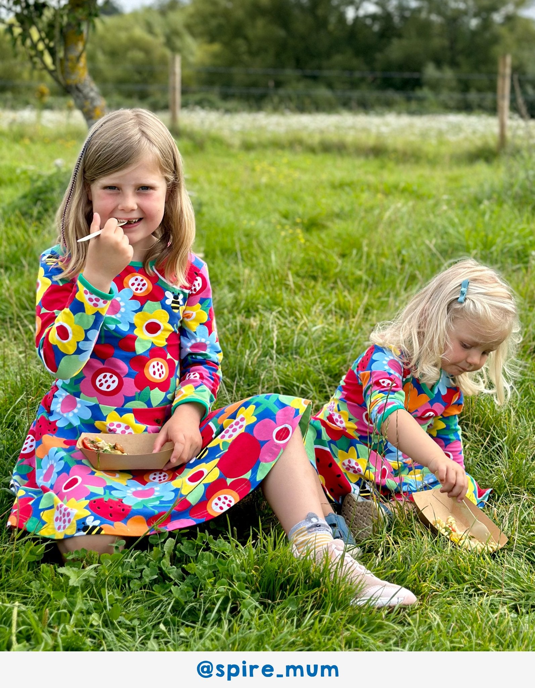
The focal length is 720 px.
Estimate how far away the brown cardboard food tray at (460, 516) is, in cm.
216.6
